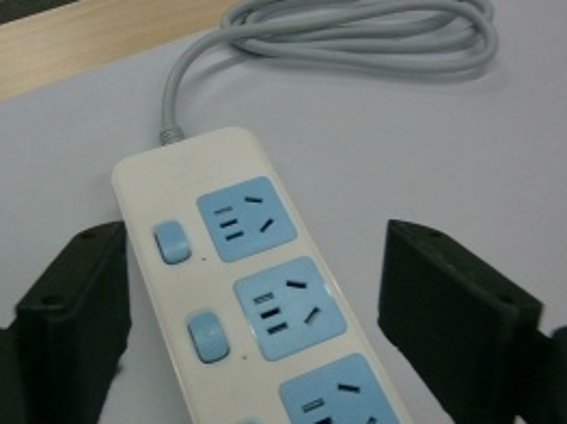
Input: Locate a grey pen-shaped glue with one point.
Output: This photo doesn't show any grey pen-shaped glue.
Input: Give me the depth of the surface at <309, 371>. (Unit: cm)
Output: I'd estimate 16.8 cm.
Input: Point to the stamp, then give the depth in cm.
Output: I can't tell, because I don't see any stamp.
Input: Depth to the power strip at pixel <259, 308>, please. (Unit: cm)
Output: Close to 17.8 cm.
